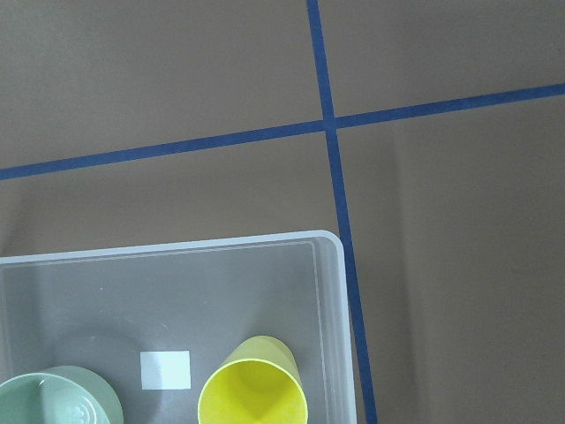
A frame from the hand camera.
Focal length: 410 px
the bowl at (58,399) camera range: 37.5 centimeters
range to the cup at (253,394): 34.6 centimeters
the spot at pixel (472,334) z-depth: 36.1 centimeters
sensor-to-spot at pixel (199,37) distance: 36.5 centimeters
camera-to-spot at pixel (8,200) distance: 37.6 centimeters
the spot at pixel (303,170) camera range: 36.4 centimeters
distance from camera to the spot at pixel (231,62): 36.5 centimeters
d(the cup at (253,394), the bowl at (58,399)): 18.4 centimeters
